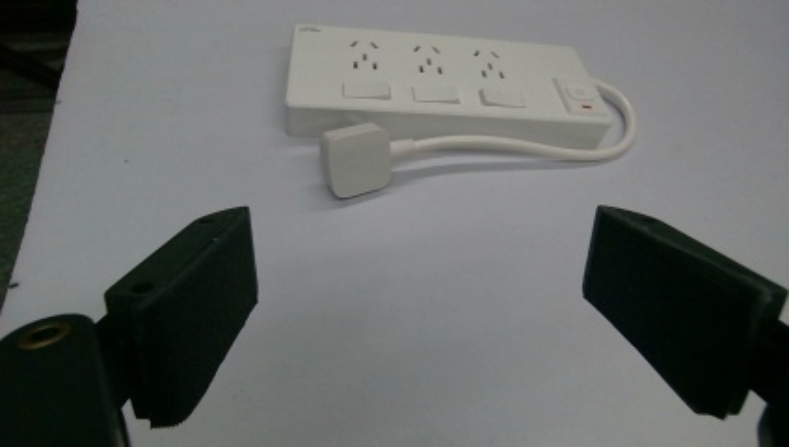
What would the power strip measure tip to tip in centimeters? 20.8 cm
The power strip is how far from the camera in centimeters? 26.1 cm
